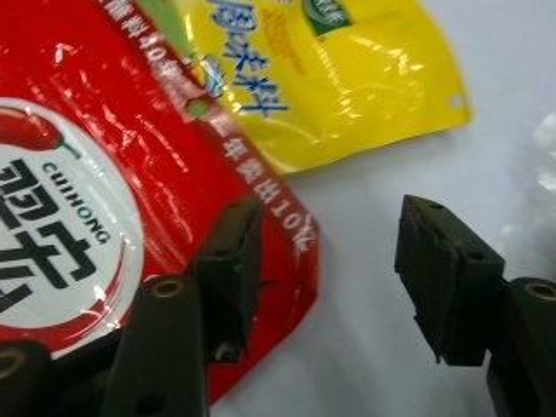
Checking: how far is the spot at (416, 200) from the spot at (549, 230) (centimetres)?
approx 11.2 centimetres

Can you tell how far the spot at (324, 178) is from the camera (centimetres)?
Its depth is about 15.5 centimetres.

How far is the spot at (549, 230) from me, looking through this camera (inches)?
6.4 inches or so.

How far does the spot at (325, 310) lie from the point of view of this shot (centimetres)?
Somewhere near 13.7 centimetres.

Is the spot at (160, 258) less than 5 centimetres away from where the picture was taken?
no

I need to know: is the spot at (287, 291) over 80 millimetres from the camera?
yes

